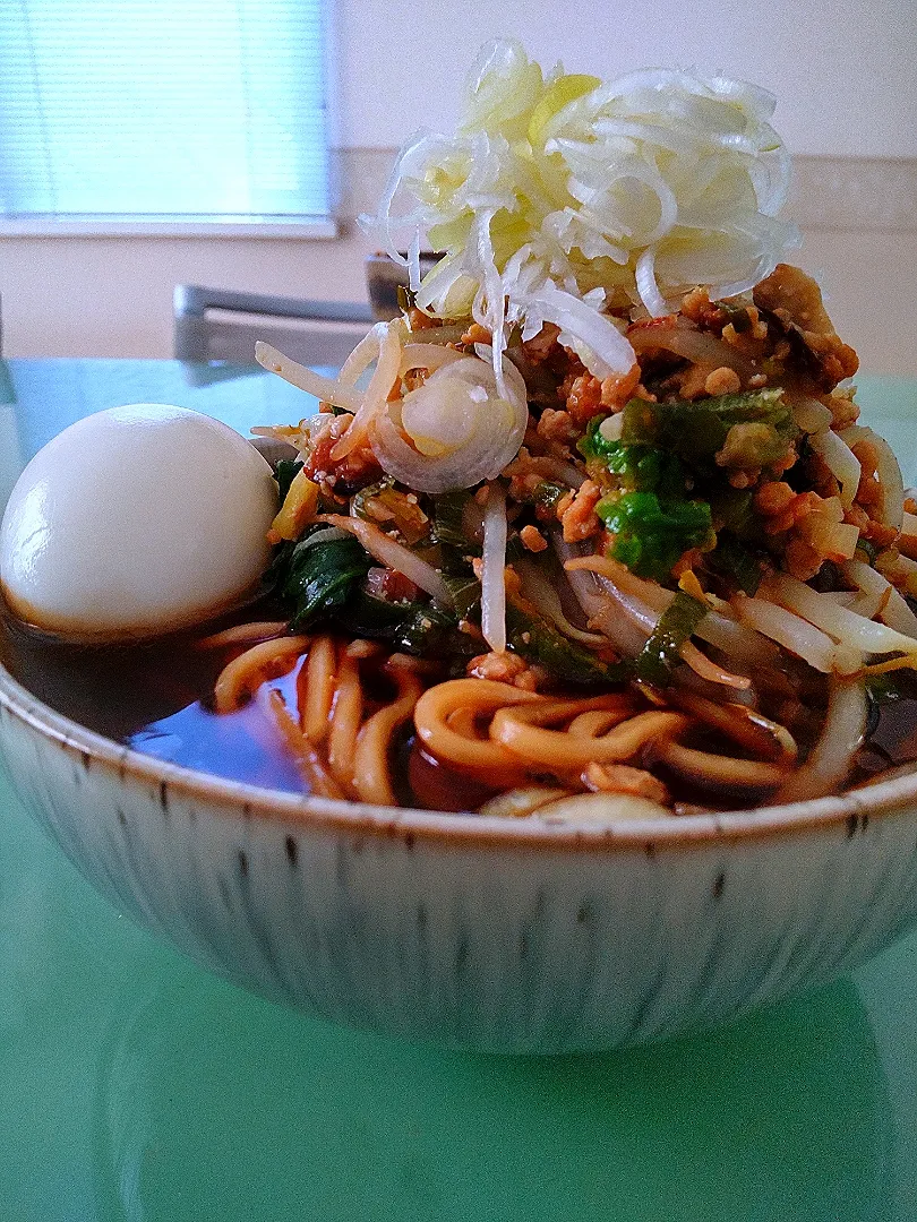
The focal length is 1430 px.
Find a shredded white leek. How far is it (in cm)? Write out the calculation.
Location: (591, 198)
Endpoints: (367, 224), (785, 177)
Span in the image = sqrt((785 - 367)**2 + (224 - 177)**2) = 421 px
Real span ~ 7.5 cm
Depth = focal length * real span / span in the image = 1430 * 7.5 / 421 = 25.5 cm
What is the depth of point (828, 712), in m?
0.240
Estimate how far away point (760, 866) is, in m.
0.181
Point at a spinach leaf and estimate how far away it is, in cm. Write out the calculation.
Location: (322, 578)
Endpoints: (290, 626), (356, 540)
Span in the image = sqrt((356 - 290)**2 + (626 - 540)**2) = 108 px
Real span ~ 2.0 cm
Depth = focal length * real span / span in the image = 1430 * 2.0 / 108 = 26.5 cm
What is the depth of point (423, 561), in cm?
25.7
